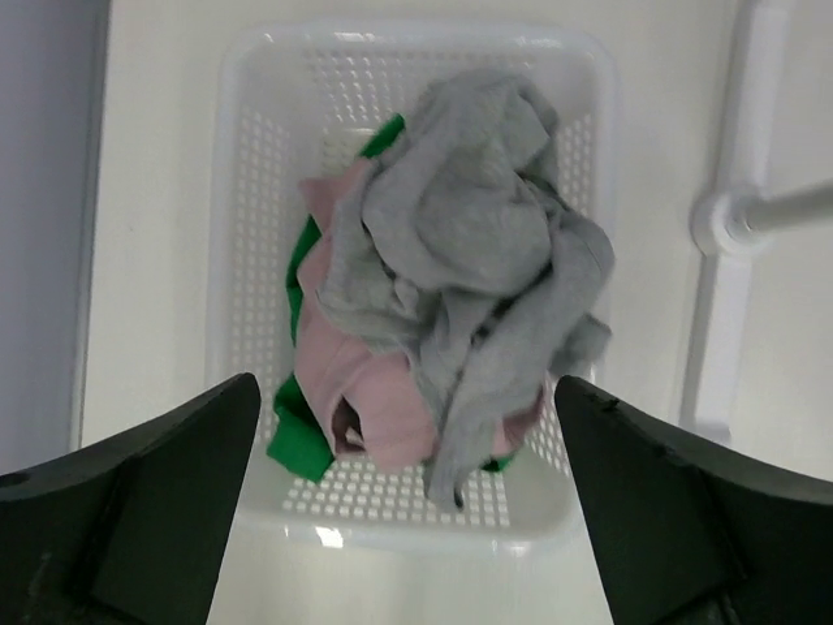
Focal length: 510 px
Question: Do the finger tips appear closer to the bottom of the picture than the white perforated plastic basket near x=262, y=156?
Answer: Yes.

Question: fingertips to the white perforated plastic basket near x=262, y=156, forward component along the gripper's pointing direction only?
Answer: Around 25.1 cm.

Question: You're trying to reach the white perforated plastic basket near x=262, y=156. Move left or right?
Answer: Left.

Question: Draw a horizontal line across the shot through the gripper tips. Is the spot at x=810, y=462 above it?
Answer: No.

